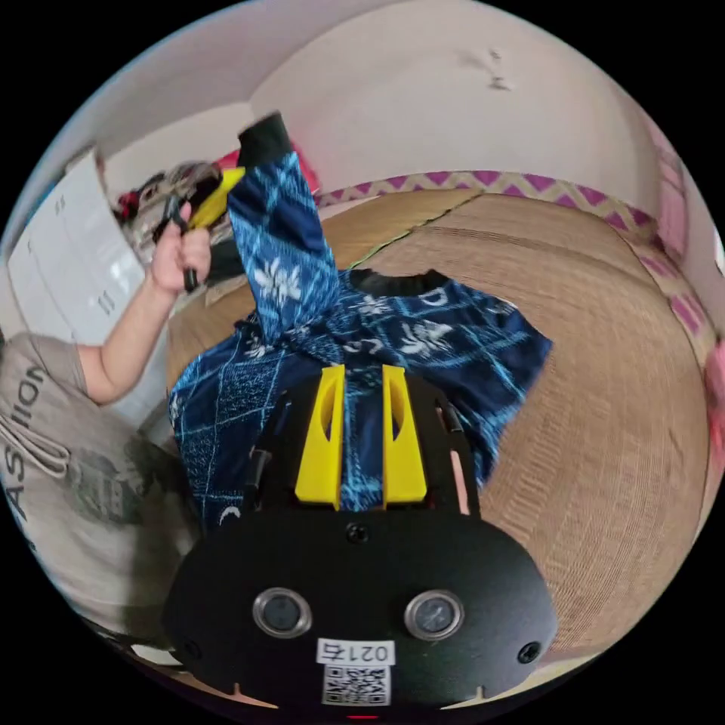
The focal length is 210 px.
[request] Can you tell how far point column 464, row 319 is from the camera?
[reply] roughly 39.2 cm
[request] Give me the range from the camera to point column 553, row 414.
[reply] roughly 25.2 cm
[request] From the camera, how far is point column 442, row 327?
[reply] roughly 39.5 cm
